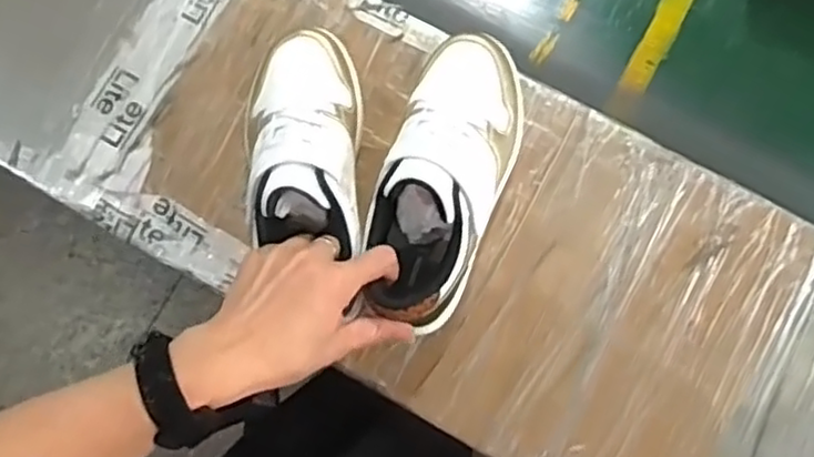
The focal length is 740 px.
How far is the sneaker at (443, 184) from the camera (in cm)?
53.2
